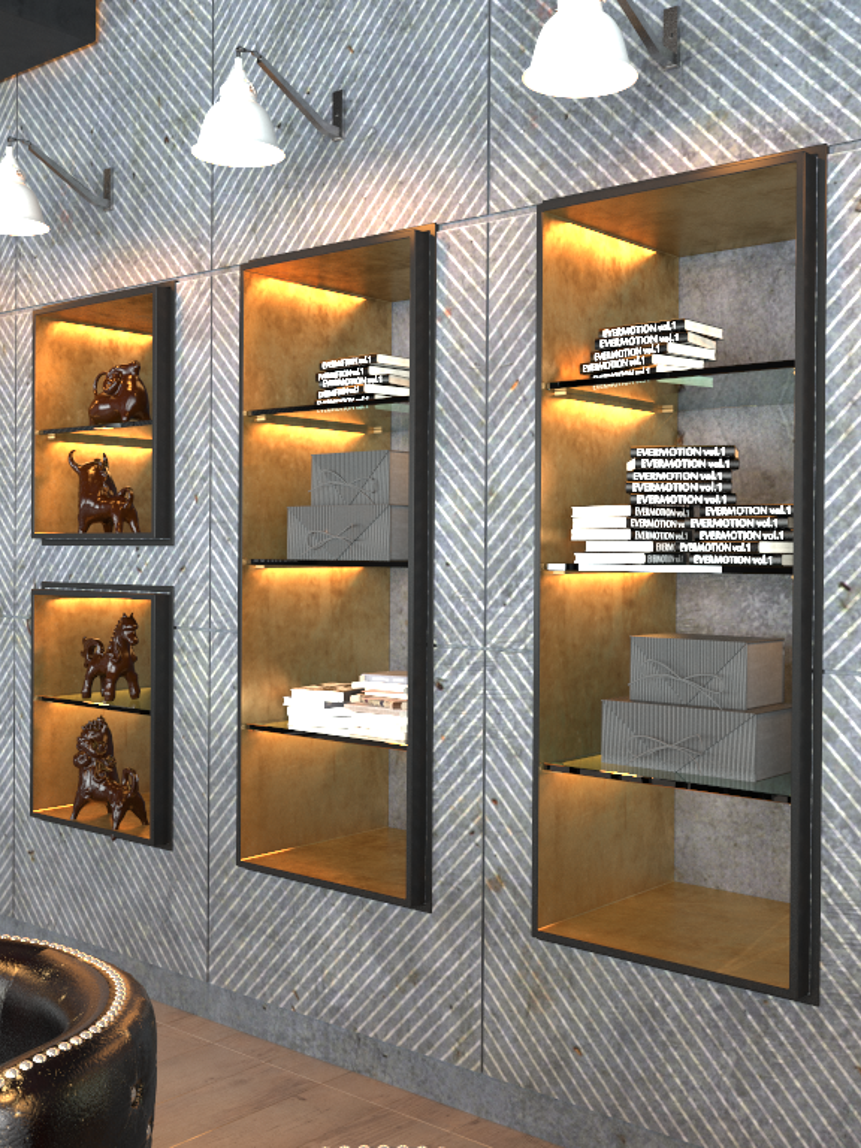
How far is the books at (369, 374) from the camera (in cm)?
393.2
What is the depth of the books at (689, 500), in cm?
320.1
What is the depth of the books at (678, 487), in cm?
319.5
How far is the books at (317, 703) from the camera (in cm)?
401.5
